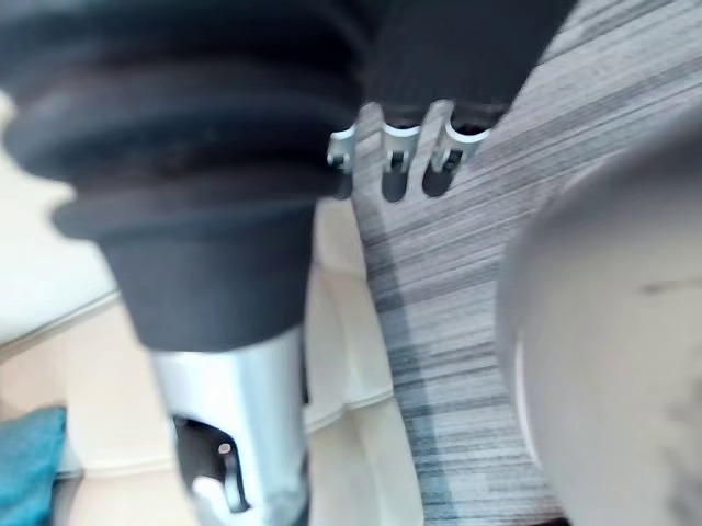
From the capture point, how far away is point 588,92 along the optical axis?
1.605ft

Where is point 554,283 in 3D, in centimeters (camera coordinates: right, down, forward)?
(7.2, 0.3, 11.1)

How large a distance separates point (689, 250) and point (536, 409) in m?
0.067

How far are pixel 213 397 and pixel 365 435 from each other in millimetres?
395

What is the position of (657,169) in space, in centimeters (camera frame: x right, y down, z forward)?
(9.2, -3.1, 9.4)

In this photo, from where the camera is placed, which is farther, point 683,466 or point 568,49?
point 568,49

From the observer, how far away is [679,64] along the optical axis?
0.439 meters

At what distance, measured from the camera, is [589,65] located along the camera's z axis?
491 millimetres

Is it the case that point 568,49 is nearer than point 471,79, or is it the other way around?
point 471,79

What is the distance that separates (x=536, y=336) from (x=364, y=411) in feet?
1.124

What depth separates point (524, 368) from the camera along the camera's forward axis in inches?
4.80

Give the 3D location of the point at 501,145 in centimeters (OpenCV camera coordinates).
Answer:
(26.1, -21.2, 53.8)

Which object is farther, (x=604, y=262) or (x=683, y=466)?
(x=604, y=262)

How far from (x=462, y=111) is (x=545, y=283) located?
66 millimetres

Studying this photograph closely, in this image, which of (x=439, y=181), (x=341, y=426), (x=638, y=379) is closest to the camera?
(x=638, y=379)

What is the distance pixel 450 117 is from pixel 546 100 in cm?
55.7

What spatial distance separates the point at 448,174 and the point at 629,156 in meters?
0.068

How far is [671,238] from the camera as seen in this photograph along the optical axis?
8.7 centimetres

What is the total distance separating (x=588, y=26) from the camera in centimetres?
49.6

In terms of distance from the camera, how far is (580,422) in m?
0.100

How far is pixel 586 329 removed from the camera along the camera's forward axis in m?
0.099

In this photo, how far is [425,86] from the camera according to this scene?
2.75 inches

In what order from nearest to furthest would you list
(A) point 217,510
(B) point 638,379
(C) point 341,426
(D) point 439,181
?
(A) point 217,510 < (B) point 638,379 < (D) point 439,181 < (C) point 341,426
